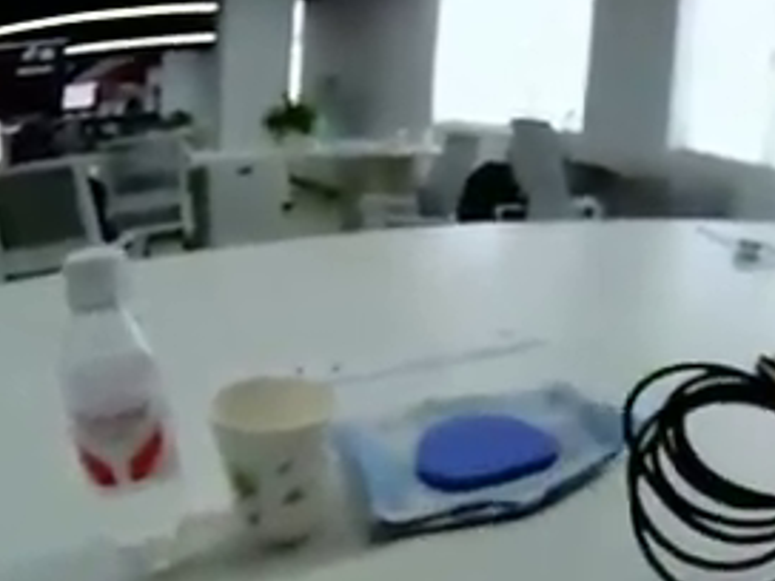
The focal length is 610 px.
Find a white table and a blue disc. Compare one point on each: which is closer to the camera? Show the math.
White table: at (428, 294), depth ≈ 78.2 cm
Blue disc: at (477, 454), depth ≈ 41.5 cm
Comparison: 41.5 < 78.2
Closer to the camera: blue disc
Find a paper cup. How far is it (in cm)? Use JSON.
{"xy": [280, 459], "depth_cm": 30.4}
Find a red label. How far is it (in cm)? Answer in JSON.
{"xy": [146, 457], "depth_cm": 26.9}
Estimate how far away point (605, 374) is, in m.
0.586
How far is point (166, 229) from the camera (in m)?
2.706
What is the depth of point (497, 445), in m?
0.427
